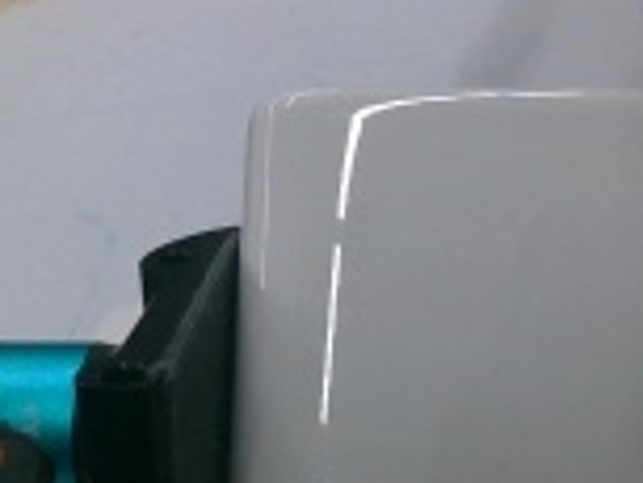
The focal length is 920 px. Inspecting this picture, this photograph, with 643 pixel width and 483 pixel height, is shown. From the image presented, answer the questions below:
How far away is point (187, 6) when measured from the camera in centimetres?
50.1

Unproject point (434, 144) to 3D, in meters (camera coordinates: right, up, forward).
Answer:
(0.011, 0.009, 0.085)

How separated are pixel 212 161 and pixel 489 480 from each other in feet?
1.031

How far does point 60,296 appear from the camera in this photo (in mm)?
367

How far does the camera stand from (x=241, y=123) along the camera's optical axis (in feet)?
1.321

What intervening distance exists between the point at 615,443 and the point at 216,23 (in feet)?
1.368

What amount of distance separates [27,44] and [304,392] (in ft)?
1.649

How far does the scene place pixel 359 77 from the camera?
39.4 centimetres

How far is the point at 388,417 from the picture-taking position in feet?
0.297

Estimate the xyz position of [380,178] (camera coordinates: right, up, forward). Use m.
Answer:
(0.006, 0.006, 0.085)

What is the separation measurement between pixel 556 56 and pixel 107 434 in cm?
31.1

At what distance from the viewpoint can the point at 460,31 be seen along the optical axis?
0.389m

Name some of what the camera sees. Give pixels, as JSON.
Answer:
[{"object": "white charger", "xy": [468, 333]}]

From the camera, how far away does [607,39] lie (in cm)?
34.8

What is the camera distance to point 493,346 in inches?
3.55
